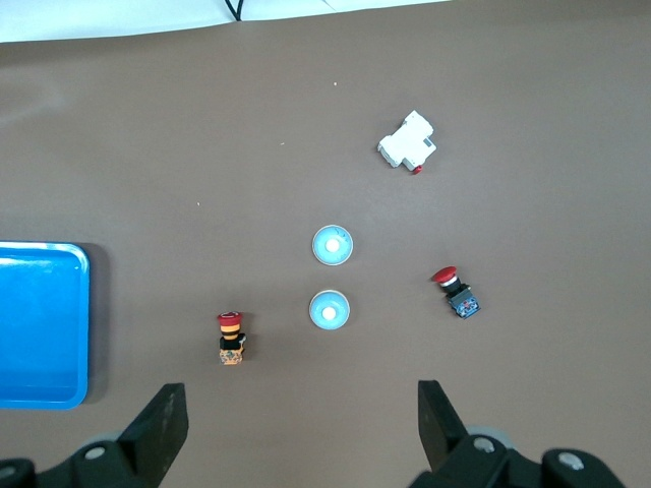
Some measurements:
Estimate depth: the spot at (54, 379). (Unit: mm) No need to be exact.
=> 642
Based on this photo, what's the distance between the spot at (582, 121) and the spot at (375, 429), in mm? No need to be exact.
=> 598
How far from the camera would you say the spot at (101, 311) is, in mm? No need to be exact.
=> 644
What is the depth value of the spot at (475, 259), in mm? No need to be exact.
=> 631
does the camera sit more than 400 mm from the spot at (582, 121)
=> Yes.
